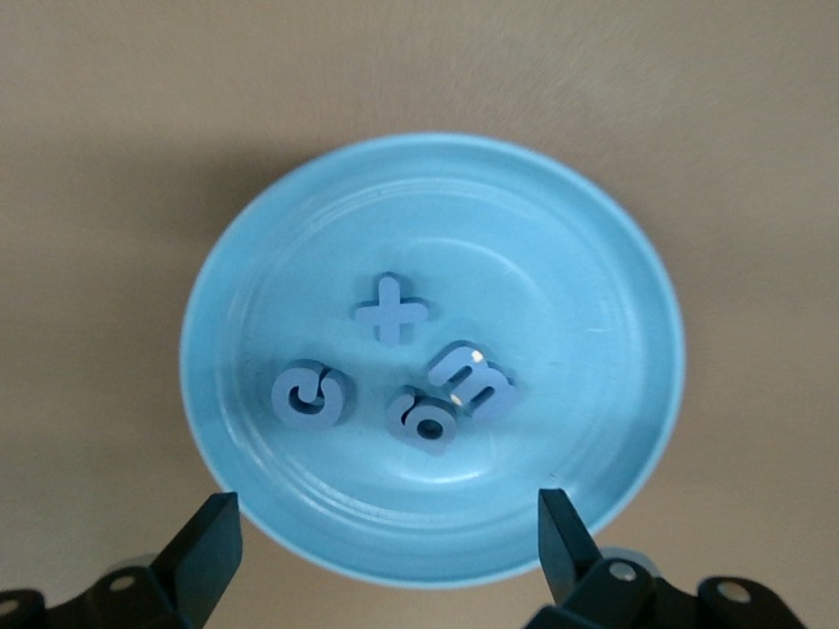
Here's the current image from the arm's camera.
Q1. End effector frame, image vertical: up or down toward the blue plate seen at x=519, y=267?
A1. up

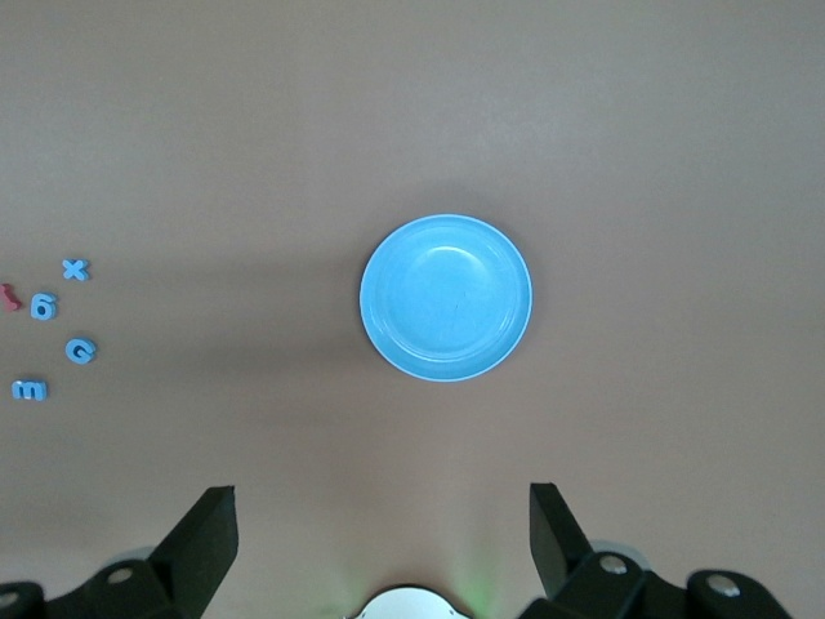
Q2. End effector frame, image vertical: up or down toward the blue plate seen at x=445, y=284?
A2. up

